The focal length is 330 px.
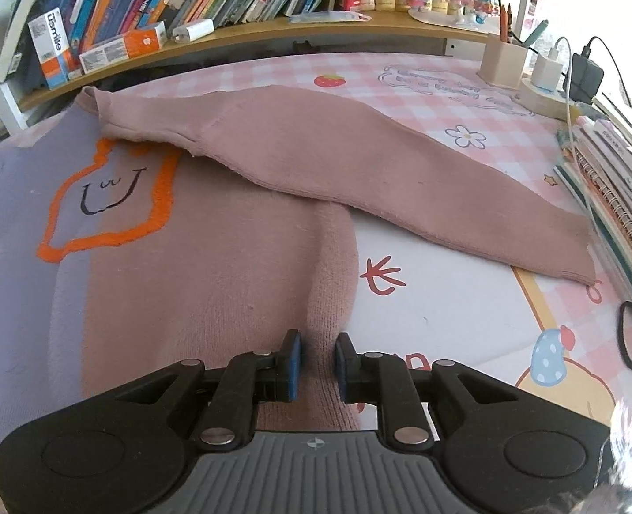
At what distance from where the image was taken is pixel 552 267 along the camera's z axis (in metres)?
0.189

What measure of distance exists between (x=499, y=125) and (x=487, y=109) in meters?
0.036

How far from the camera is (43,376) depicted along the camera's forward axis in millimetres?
139

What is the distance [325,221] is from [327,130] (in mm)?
82

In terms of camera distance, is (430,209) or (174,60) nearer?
(430,209)

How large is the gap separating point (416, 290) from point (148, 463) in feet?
0.562

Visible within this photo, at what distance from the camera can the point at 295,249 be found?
0.608ft

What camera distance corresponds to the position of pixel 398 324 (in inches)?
6.96

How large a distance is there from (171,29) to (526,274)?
596 mm

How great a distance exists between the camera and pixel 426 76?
0.377 metres

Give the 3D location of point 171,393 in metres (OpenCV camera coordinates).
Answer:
(-0.035, 0.033, 0.069)

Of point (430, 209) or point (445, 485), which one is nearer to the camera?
point (445, 485)

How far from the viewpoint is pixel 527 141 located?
29.1cm

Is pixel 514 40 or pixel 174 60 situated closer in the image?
pixel 514 40

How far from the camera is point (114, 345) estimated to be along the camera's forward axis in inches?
5.98

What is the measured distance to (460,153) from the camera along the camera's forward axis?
0.821 ft

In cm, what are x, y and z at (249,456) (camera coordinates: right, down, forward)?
(-1.2, 3.6, 5.1)

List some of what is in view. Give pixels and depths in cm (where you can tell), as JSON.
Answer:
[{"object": "pink checked mat", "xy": [413, 87], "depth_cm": 35.3}, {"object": "spiral notebooks", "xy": [618, 210]}]
